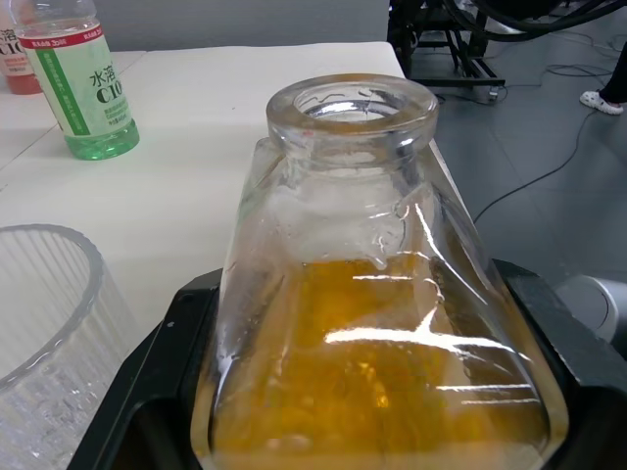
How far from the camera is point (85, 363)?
4.01 inches

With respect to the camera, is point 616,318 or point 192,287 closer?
point 192,287

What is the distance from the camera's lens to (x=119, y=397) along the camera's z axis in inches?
2.32

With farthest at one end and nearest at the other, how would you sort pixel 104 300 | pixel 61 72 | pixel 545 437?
pixel 61 72 → pixel 104 300 → pixel 545 437

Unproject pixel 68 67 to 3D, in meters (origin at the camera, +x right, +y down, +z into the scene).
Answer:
(-0.194, -0.135, 0.304)

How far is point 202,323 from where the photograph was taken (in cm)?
6.6

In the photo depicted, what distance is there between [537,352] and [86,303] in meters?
0.101

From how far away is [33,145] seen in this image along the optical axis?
14.88 inches

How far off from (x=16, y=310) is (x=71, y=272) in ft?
0.089

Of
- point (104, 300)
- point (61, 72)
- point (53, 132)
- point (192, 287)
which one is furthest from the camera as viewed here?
point (53, 132)

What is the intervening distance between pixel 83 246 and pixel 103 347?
0.032 metres

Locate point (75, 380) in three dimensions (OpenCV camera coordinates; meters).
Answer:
(-0.062, 0.038, 0.101)

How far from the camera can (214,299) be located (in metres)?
0.072

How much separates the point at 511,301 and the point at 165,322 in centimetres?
6.1

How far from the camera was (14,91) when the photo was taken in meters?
0.484

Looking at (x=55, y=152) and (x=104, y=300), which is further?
(x=55, y=152)

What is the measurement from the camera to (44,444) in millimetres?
102

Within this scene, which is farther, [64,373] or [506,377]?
[64,373]

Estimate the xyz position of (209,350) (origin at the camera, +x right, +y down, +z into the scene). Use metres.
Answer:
(-0.017, 0.019, 0.063)

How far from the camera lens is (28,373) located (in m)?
0.089

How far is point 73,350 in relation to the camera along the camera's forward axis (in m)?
0.096

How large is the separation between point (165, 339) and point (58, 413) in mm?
63
